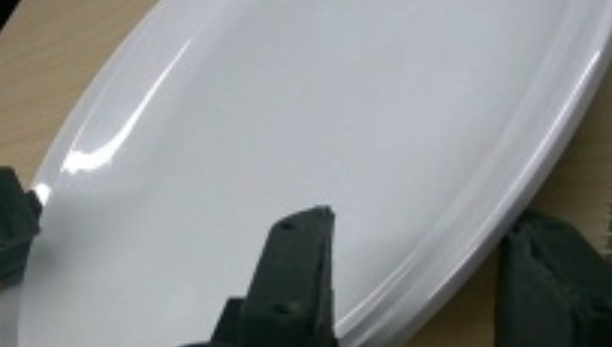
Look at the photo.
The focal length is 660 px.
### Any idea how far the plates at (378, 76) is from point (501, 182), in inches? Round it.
Around 4 inches

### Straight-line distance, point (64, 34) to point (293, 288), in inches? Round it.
Around 16 inches

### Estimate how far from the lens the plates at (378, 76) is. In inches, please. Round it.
Around 7 inches

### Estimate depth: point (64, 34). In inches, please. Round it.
Around 17 inches

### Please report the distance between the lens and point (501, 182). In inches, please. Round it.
Around 4 inches

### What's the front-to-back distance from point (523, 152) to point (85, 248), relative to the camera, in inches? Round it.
Around 5 inches

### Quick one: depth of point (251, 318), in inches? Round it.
Around 3 inches

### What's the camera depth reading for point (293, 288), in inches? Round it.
Around 3 inches

